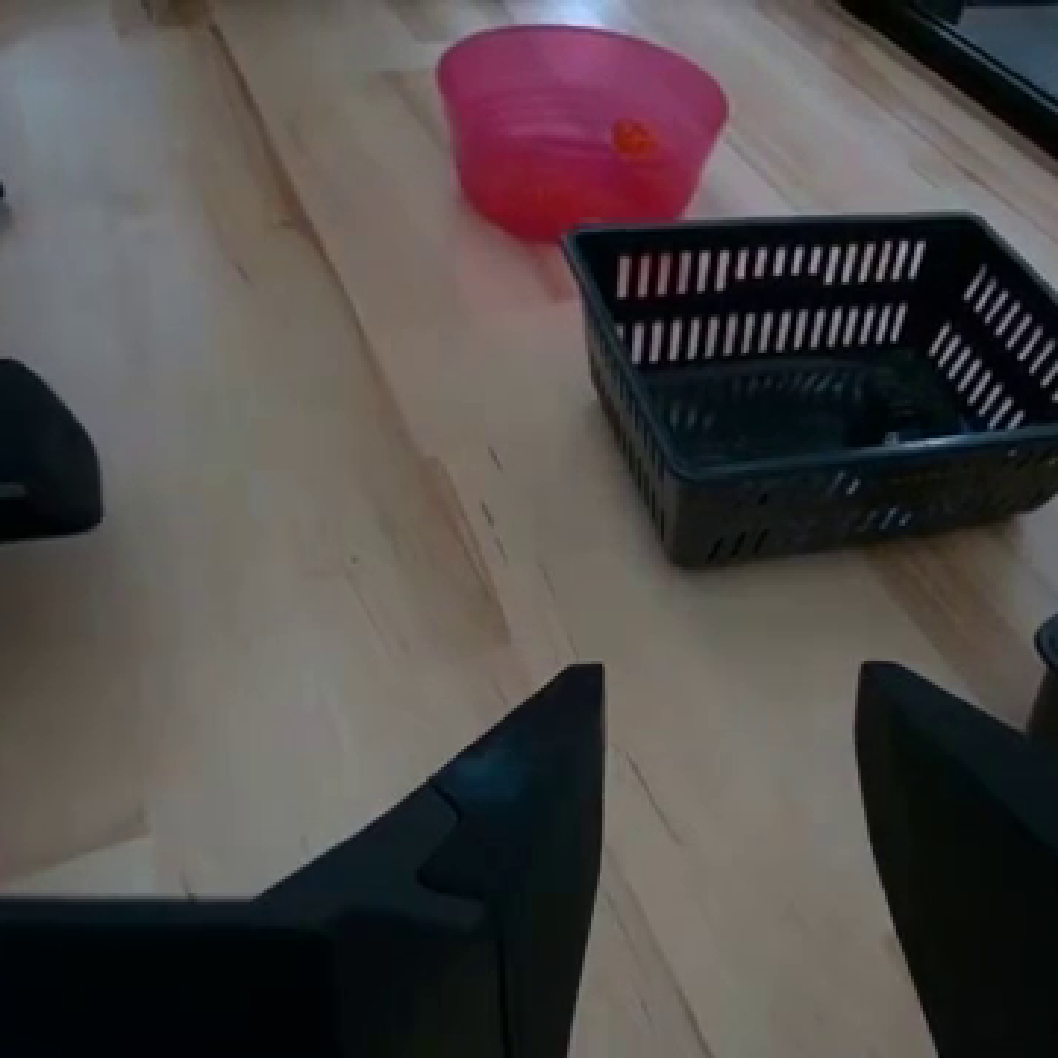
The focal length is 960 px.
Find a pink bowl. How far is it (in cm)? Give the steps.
Location: (589, 116)
Opposite edges: (455, 146), (727, 101)
Apparent span = √((727 − 455)² + (146 − 101)²) = 276 px
True span ≈ 11.4 cm
Distance from the camera = focal length × true span / apparent span = 960 × 11.4 / 276 = 39.7 cm
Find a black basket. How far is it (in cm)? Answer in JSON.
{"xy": [856, 383], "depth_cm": 34.4}
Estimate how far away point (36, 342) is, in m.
0.304
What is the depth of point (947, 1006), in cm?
8.0
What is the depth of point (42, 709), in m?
0.222
